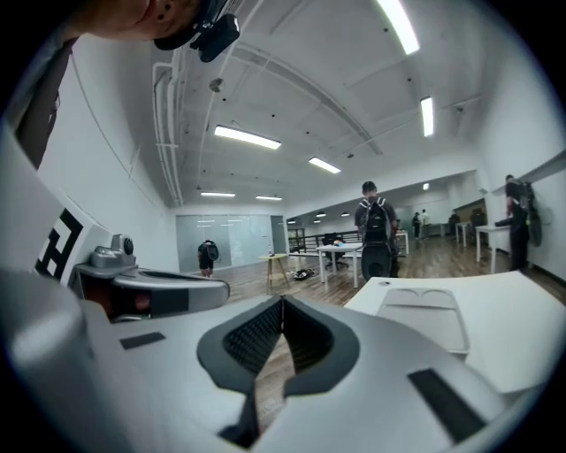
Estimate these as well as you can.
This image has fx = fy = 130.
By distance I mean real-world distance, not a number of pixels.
(1) How much distance lies between point (387, 281) and point (333, 289), point to point?
Solution: 1.90 m.
(2) Measured from the camera, is point (260, 180) farther than point (333, 289)?
Solution: Yes.
(3) which one is more distant point (186, 129) or point (397, 186)
Solution: Point (397, 186).
(4) how far is point (186, 129) from point (397, 186) in real life
Solution: 5.87 m.
(5) Give me the range from the camera to point (387, 281).
Solution: 0.56 m.
(6) Determine whether point (245, 270) is located at a distance greater than 2 m from the camera.
Solution: Yes.
